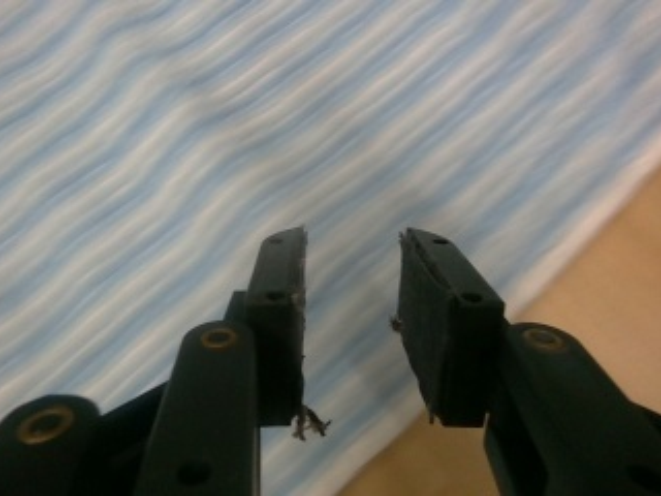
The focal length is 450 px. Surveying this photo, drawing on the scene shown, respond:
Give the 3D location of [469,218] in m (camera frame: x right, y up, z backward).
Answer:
(0.051, 0.011, -0.168)

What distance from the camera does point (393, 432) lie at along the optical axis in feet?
0.484

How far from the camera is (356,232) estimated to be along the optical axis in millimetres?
163

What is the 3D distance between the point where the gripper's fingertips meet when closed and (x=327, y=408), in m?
0.057

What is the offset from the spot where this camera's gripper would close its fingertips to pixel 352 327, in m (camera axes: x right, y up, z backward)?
(0.004, -0.019, -0.042)

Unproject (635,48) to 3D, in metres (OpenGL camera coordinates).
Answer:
(0.126, 0.083, -0.192)

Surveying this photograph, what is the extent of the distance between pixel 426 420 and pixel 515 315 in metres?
0.048

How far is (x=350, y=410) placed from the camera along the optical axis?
14.8 cm

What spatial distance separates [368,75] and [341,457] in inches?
5.57

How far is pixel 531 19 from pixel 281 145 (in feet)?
0.393

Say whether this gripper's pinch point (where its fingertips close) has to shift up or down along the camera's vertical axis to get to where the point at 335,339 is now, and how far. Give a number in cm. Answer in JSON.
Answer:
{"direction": "down", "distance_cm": 2.3}

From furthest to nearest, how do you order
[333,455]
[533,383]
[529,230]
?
[529,230]
[333,455]
[533,383]

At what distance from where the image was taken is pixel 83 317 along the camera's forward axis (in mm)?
149

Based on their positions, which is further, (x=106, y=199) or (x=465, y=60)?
(x=465, y=60)

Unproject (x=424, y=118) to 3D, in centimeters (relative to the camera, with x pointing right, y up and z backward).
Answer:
(3.6, 5.0, -17.7)

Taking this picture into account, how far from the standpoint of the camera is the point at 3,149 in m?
0.162

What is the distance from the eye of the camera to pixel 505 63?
0.186m

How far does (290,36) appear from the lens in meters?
0.181

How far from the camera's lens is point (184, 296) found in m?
0.153

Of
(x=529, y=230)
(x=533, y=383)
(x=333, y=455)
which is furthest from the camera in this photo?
(x=529, y=230)

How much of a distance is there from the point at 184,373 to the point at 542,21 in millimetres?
203

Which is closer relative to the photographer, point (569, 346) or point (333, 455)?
point (569, 346)

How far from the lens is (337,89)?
0.177 metres

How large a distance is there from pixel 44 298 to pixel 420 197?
0.455 feet

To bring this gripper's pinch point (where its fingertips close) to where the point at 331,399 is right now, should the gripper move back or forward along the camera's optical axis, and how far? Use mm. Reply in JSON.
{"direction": "forward", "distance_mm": 36}

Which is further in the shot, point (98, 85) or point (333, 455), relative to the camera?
point (98, 85)

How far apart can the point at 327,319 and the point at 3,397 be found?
11.1 centimetres
